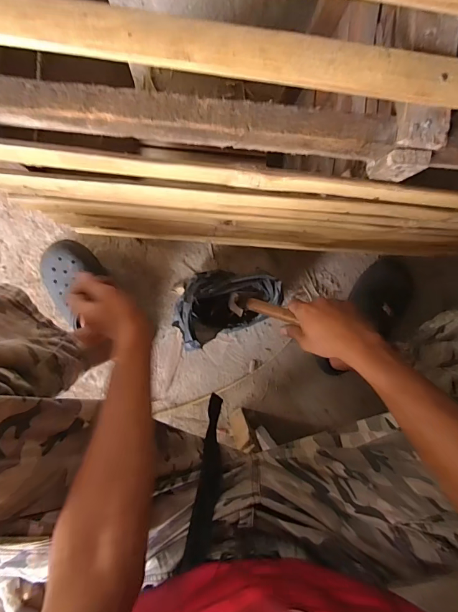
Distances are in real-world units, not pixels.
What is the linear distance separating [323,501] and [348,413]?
0.408 meters

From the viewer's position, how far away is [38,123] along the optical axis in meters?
0.250

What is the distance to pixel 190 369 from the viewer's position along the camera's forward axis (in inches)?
32.22

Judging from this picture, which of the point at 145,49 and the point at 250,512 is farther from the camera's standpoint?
the point at 250,512

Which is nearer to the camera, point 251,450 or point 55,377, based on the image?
point 55,377

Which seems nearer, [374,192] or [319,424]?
[374,192]

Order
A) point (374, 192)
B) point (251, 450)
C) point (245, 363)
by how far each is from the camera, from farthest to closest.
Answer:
point (245, 363)
point (251, 450)
point (374, 192)

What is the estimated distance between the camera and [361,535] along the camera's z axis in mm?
438

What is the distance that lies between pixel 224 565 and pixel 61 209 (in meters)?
0.413

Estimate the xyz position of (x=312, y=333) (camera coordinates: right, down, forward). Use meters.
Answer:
(0.112, 0.037, 0.501)

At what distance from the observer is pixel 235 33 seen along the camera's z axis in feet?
0.719

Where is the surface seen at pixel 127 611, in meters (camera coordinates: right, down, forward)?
(-0.082, 0.245, 0.299)

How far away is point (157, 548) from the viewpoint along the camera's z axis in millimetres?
415

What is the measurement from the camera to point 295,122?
24.5 cm

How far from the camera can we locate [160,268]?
80.1 centimetres

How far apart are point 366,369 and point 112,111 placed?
37.8 centimetres

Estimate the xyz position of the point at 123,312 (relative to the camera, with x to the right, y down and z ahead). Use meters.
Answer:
(-0.133, 0.008, 0.469)

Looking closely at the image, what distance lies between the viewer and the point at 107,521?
1.076ft

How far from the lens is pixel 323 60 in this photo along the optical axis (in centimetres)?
22.4

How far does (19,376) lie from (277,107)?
0.383 metres

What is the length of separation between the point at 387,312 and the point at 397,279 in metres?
0.072

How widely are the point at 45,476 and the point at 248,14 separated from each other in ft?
2.962

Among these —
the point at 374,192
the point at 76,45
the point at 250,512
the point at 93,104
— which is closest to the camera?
the point at 76,45
